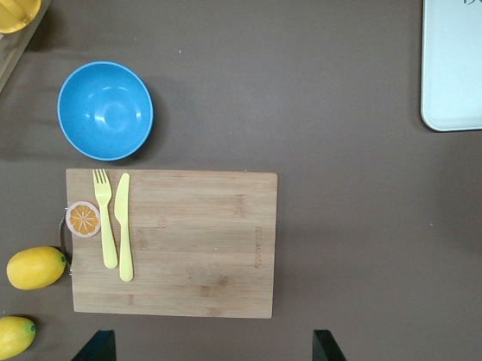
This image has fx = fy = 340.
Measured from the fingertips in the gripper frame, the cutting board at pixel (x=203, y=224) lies 4.1 cm left, 0.9 cm up and 36.3 cm forward.
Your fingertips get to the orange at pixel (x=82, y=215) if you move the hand 23.2 cm left, 2.4 cm up and 36.3 cm forward.
